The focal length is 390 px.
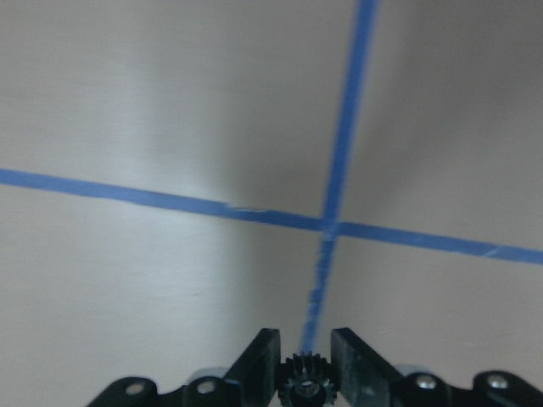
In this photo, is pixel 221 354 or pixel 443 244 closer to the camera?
pixel 443 244

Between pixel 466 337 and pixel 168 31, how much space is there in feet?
0.892

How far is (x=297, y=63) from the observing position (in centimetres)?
21.3

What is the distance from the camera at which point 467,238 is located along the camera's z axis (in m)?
0.246

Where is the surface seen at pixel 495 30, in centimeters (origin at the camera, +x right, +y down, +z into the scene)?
(11.5, -9.1, 20.4)

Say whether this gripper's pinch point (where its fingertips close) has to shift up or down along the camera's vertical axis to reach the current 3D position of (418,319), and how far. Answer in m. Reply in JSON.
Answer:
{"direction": "down", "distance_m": 0.021}

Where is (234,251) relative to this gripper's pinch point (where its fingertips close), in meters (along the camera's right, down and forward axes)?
(-0.038, -0.027, 0.094)

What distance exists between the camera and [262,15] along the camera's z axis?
8.08 inches

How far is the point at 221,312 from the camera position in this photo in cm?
27.2

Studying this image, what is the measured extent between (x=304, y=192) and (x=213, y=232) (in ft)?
0.207

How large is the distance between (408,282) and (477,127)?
0.345 feet

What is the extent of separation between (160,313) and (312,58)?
19.3 centimetres

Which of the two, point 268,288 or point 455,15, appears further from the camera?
point 268,288

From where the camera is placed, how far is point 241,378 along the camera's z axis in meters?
0.110

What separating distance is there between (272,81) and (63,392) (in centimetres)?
28.1

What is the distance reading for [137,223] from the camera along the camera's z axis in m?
0.249

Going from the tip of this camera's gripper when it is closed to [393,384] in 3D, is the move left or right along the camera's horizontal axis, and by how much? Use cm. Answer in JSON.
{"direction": "right", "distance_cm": 2.1}

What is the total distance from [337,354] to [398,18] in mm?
168

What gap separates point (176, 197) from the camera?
242mm

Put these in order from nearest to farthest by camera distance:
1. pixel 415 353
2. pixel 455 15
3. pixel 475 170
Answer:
1. pixel 455 15
2. pixel 475 170
3. pixel 415 353

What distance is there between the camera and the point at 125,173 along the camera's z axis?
0.781 ft

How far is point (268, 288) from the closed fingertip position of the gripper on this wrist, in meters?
0.105

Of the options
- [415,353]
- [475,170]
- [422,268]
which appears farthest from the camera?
[415,353]

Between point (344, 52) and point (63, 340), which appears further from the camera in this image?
point (63, 340)

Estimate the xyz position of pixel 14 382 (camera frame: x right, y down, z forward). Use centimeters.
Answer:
(-19.9, 13.7, 30.0)

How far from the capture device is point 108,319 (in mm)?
276

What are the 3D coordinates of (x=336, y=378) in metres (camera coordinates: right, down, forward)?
(0.018, 0.050, 0.112)
